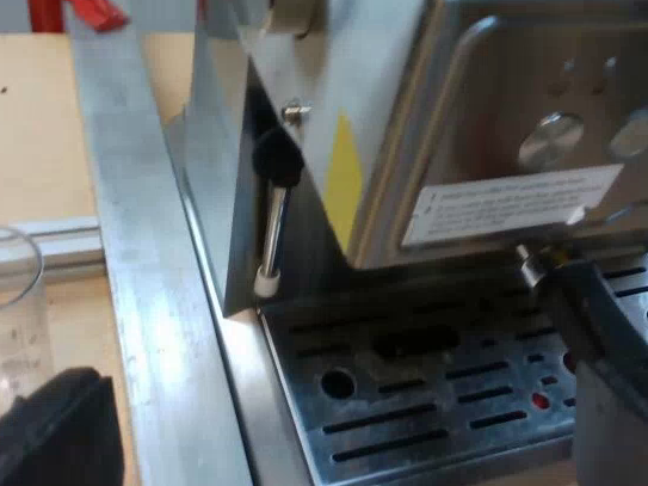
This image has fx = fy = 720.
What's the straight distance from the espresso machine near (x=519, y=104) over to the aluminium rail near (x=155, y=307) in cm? 27.5 cm
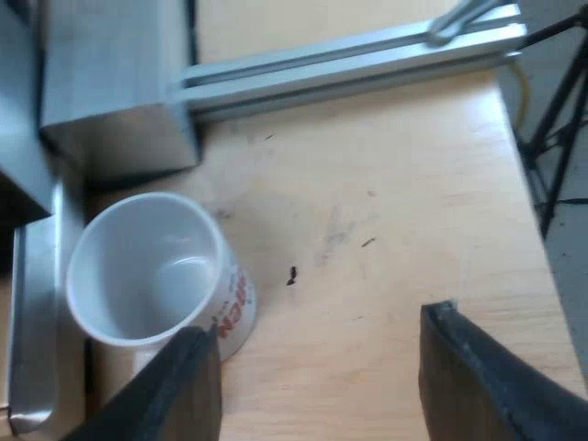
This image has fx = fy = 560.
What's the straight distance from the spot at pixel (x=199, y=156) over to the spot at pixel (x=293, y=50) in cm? 10.2 cm
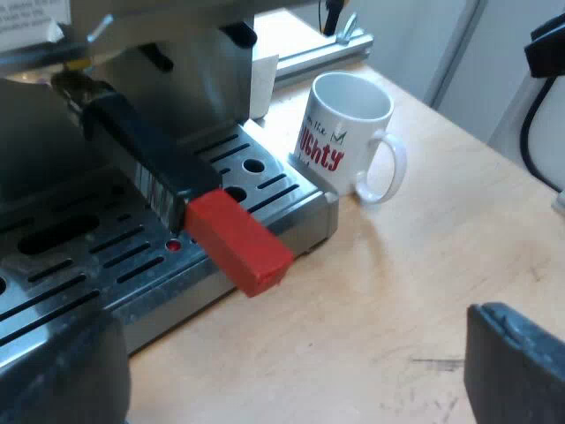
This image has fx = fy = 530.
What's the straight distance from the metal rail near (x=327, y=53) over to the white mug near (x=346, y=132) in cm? 25.3 cm
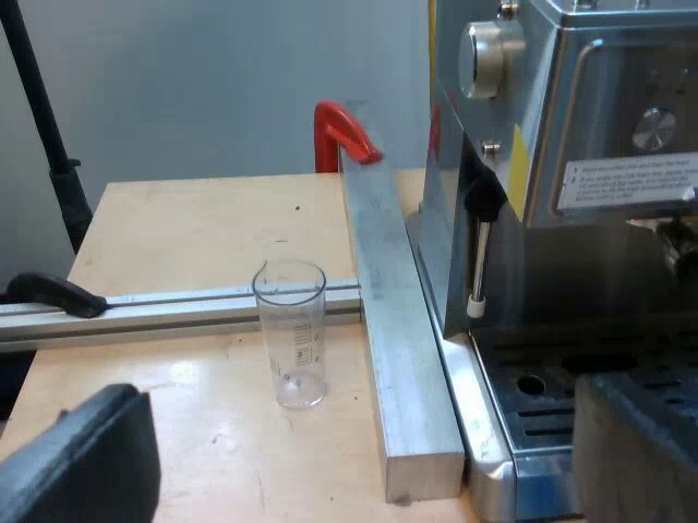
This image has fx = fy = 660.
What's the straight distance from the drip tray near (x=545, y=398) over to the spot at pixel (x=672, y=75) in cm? 24.2 cm
